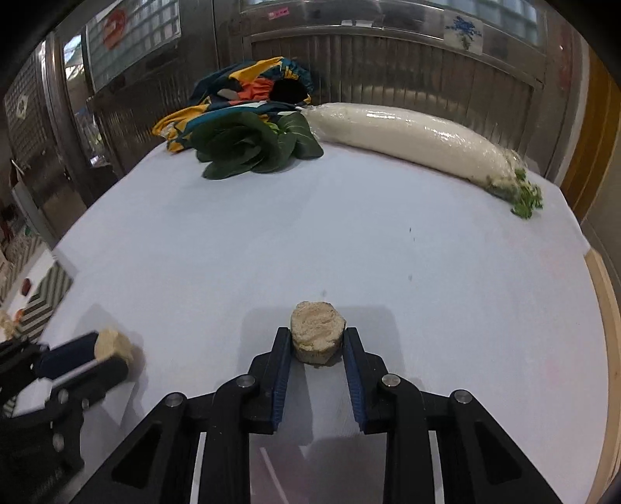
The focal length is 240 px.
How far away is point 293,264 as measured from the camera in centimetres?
16.6

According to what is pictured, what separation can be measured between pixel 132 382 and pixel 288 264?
13.8cm

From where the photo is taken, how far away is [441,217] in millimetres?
195

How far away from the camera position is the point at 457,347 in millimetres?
121

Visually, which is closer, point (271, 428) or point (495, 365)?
point (271, 428)

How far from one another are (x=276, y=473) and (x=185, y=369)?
78 millimetres

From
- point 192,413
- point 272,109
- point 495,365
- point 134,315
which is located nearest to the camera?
point 192,413

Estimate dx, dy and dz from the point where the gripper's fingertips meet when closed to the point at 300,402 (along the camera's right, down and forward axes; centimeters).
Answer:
(-0.7, 2.8, -2.0)

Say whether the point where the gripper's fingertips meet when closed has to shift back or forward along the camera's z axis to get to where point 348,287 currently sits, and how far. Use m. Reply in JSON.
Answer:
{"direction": "forward", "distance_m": 0.024}

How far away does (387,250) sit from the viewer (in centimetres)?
17.1

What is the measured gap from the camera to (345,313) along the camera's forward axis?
0.141 m

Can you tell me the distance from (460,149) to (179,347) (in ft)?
1.094

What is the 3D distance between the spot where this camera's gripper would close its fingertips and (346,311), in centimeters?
2.7

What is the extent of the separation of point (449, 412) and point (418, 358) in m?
0.060

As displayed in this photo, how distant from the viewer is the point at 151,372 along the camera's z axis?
11.6 centimetres

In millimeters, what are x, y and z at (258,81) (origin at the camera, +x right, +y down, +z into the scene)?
(-101, -364, 330)

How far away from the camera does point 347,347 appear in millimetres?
105

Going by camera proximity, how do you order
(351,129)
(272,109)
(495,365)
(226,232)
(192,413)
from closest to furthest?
(192,413)
(495,365)
(226,232)
(351,129)
(272,109)

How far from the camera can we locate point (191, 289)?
0.156 meters

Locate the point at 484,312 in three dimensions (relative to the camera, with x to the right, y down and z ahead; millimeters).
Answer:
(120, 26, 133)

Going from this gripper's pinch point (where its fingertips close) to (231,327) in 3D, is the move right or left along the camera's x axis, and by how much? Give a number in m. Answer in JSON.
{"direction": "left", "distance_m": 0.050}

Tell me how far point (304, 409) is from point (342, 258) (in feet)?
0.339

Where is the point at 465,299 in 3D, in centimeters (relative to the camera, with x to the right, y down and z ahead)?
(10.6, 1.7, 14.1)

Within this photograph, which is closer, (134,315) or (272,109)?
(134,315)

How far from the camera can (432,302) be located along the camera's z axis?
0.467 feet

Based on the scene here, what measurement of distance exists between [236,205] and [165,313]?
0.122 meters

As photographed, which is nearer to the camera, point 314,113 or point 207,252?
point 207,252
